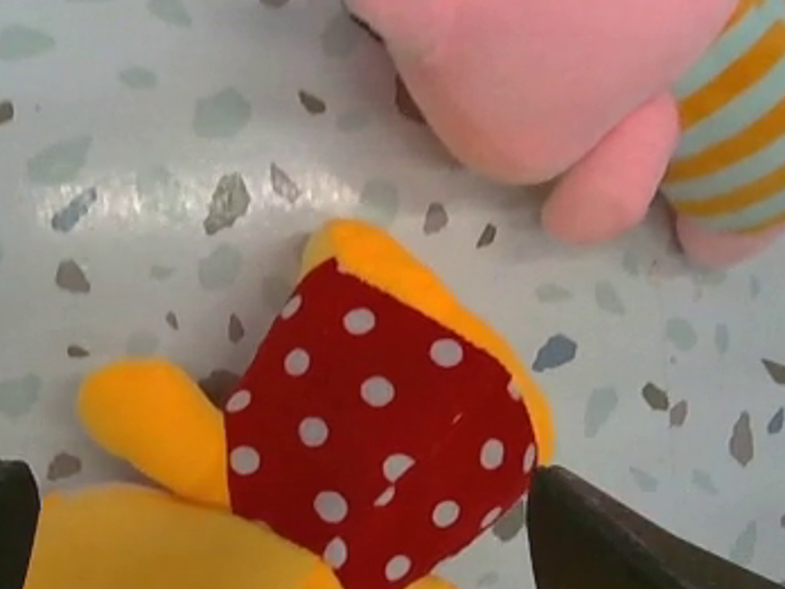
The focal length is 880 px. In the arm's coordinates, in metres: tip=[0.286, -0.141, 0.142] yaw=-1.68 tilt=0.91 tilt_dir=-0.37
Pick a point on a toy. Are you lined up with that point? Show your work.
Toy: at (571, 19)
Spot straight below the gripper: (189, 439)
Error right in the image ≈ 0.089 m
Error up in the image ≈ 0.106 m
Image right, in the arm's axes = (cos(yaw), sin(yaw)) = (cos(-1.68), sin(-1.68)) = (-0.109, -0.994)
Image up, in the arm's axes = (-sin(yaw), cos(yaw)) = (0.994, -0.109)
Move = error right × image right + error up × image up = 0.089 × (-0.109, -0.994) + 0.106 × (0.994, -0.109) = (0.096, -0.100) m
Goal = tip + move = (0.286, -0.141) + (0.096, -0.100) = (0.382, -0.241) m
Length of the move = √(0.096² + (-0.100)²) = 0.139 m
Lined up (within 0.02 m)? 0.139 ≥ 0.02, so no
